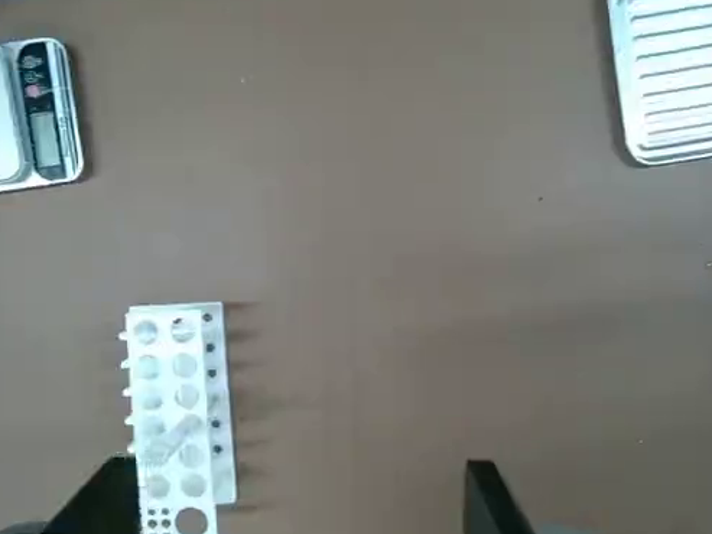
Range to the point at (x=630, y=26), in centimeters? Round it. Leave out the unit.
59
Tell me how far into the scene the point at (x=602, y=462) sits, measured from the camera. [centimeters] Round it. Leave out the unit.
61
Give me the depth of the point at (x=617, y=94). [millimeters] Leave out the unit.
601
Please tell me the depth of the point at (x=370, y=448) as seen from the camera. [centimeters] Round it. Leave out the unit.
60
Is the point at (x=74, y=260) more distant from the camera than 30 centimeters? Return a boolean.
true
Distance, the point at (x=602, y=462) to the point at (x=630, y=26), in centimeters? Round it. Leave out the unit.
46
